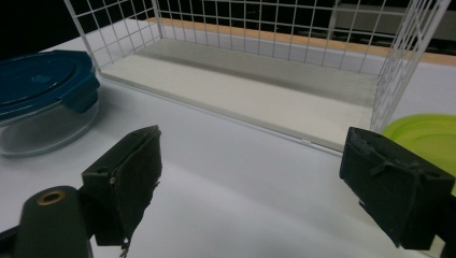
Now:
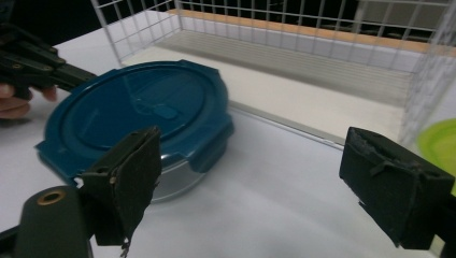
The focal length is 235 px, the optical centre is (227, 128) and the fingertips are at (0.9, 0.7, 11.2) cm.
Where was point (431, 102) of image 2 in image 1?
[392, 102]
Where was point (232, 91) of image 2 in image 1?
[213, 97]
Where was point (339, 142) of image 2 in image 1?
[316, 142]
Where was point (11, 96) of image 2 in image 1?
out of view
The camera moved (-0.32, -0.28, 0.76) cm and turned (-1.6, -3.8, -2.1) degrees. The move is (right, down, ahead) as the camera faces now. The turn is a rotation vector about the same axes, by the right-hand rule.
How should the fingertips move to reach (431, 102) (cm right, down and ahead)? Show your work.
Same point in image 1: (392, 102)
Lens distortion: small
Corrected for the turn = (392, 102) rotated by (1.6, 3.8, 2.1) degrees = (418, 101)
Parallax in x = 418 − 431 = -13 px
Pixels from centre = 418 − 227 = 191 px
Depth = (focal length × move right − pixels from centre × move ahead) ÷ parallax = (235 × (-0.32) − 191 × 0.76) ÷ (-13) = (-75.2 − 145.16) ÷ (-13) = -220.36 ÷ (-13) = 17.0 cm
Right of the camera ≈ 15.0 cm
Down from the camera ≈ -1.9 cm
From the fingertips = (right, down, depth) − fingertips = (15.0, -1.9, 17.0) − (0.9, 0.7, 11.2) = (14.1, -2.6, 5.8) cm
Is that point where the fingertips would close? no
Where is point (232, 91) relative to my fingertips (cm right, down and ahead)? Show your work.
Same point in image 1: (213, 97)
Lens distortion: small
Corrected for the turn = (213, 97) rotated by (1.6, 3.8, 2.1) degrees = (230, 90)
Parallax in x = 230 − 232 = -2 px, too small to triangulate
Estimated depth ≈ 29.4 cm
Right of the camera = (x − centre x) × depth ÷ focal length = (232 − 227) × 29.4 ÷ 235 = 0.6 cm
Down from the camera = (y − centre y) × depth ÷ focal length = (91 − 128) × 29.4 ÷ 235 = -4.6 cm
From the fingertips = (right, down, depth) − fingertips = (0.6, -4.6, 29.4) − (0.9, 0.7, 11.2) = (-0.3, -5.3, 18.2) cm
Is that point where the fingertips would close? no
